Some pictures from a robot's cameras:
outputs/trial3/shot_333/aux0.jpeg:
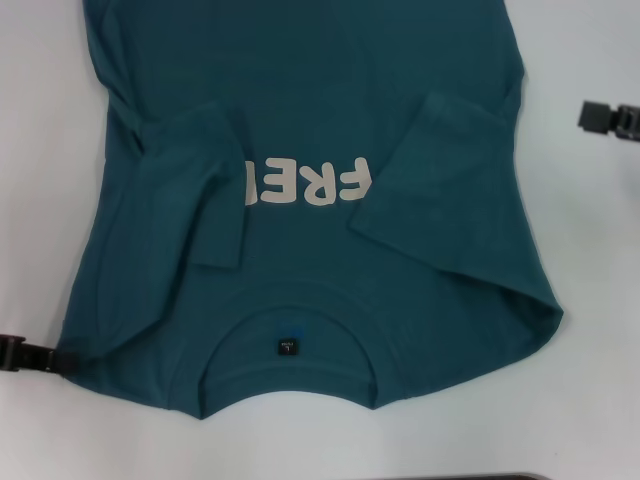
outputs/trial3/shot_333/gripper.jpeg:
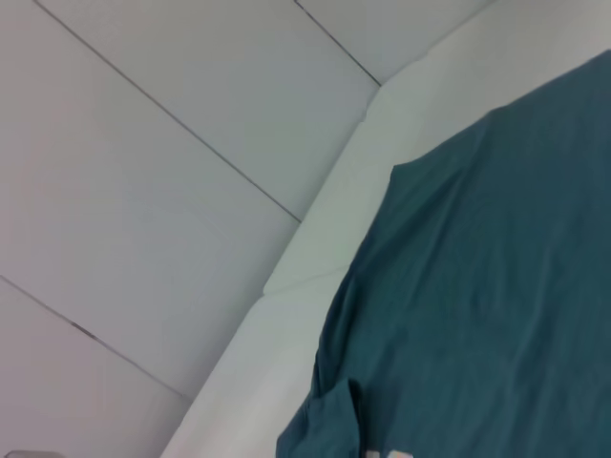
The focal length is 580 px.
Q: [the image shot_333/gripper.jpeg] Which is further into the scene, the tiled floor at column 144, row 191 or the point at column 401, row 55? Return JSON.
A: {"estimate": "point at column 401, row 55"}
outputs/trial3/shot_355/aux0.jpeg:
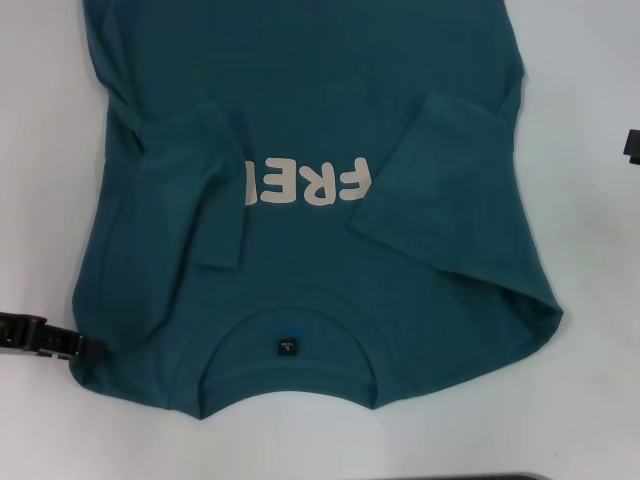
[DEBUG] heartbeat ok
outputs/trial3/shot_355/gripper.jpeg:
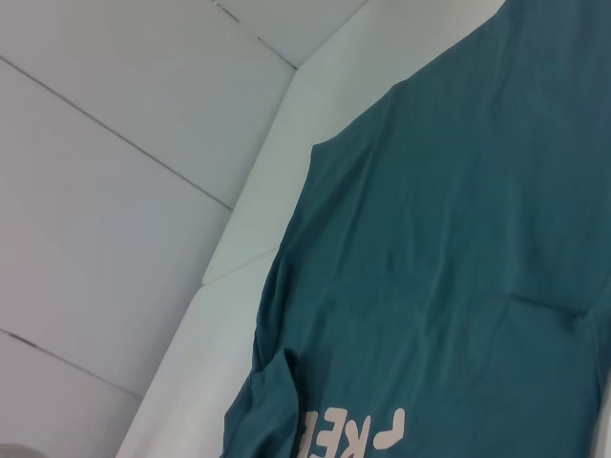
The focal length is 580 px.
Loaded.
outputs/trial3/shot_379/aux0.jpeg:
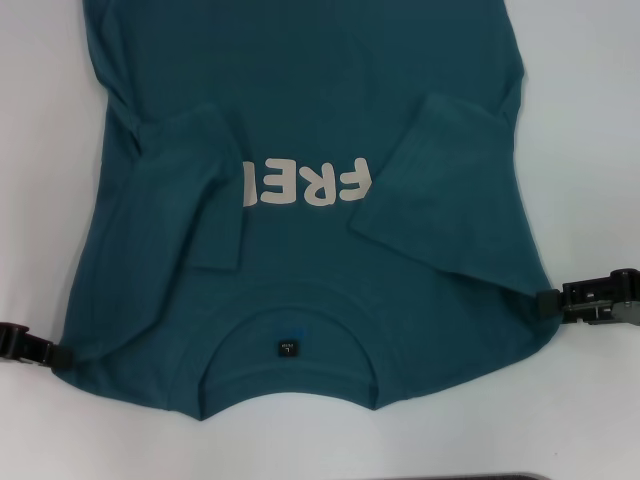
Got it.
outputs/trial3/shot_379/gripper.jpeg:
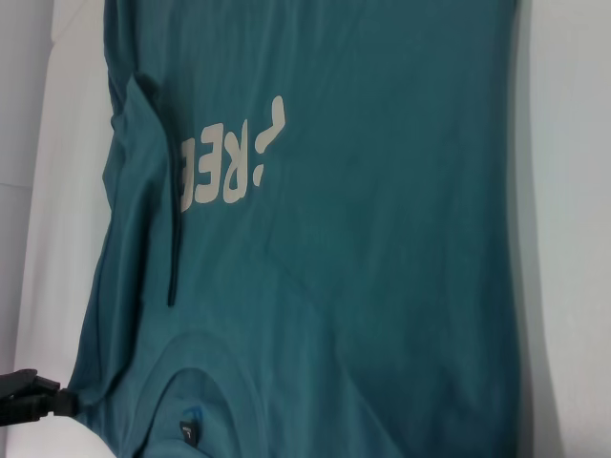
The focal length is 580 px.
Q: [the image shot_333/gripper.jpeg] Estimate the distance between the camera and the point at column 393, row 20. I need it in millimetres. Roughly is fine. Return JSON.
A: {"estimate_mm": 1131}
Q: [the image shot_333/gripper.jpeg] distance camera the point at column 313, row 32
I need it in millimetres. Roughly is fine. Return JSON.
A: {"estimate_mm": 1199}
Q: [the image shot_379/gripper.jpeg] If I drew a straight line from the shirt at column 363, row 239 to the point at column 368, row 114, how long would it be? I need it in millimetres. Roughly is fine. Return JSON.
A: {"estimate_mm": 61}
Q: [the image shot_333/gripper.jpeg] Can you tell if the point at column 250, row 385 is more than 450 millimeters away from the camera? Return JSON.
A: {"estimate": true}
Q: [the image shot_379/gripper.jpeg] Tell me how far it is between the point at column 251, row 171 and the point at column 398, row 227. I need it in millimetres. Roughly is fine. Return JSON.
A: {"estimate_mm": 135}
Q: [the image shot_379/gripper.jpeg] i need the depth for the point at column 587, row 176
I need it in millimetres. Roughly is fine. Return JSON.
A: {"estimate_mm": 192}
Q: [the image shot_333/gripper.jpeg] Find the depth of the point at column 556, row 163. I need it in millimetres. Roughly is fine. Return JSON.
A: {"estimate_mm": 527}
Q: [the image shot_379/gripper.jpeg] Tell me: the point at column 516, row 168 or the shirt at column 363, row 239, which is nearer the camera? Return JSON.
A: {"estimate": "point at column 516, row 168"}
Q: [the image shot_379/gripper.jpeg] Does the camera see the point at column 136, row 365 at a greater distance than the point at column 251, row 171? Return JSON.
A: {"estimate": true}
